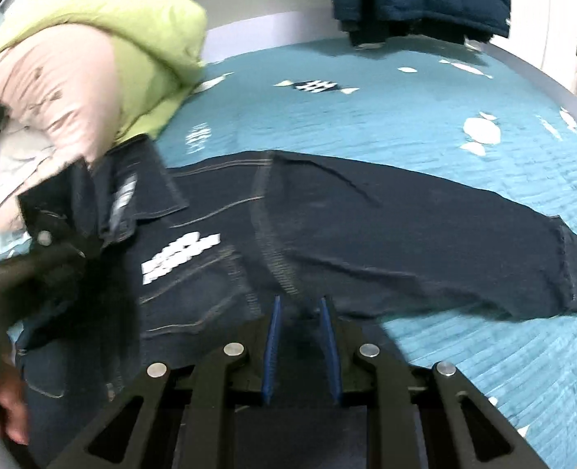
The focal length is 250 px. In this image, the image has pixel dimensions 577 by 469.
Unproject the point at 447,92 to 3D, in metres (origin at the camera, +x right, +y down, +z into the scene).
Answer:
(0.327, -0.299, 0.385)

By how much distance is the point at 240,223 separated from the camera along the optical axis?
232 mm

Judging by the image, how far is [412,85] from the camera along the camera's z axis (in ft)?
1.341

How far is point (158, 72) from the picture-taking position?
1.241 feet

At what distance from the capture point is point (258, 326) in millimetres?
90

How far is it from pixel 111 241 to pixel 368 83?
20.36 inches

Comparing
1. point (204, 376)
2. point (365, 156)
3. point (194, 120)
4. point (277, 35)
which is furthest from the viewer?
point (277, 35)

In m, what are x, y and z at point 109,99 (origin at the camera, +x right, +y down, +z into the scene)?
(-0.306, -0.231, 0.301)

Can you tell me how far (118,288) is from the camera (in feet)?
0.724

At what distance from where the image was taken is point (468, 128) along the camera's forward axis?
303 millimetres

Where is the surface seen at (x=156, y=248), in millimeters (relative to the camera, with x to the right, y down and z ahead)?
(-142, 14, 245)

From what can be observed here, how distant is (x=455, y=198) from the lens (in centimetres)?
21.3

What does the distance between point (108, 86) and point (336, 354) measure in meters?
0.484

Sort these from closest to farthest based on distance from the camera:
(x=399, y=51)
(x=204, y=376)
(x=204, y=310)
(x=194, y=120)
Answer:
(x=204, y=376) < (x=204, y=310) < (x=194, y=120) < (x=399, y=51)

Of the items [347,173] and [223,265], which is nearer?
[223,265]

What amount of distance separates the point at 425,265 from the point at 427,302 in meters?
0.031

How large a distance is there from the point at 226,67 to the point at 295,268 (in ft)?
2.466

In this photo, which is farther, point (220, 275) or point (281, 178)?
point (281, 178)

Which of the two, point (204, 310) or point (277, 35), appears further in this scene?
point (277, 35)

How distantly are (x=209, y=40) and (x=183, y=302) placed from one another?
0.886m

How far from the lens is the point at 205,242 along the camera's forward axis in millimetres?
228

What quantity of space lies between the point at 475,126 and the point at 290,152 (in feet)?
1.043

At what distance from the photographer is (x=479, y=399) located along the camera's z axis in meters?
0.043
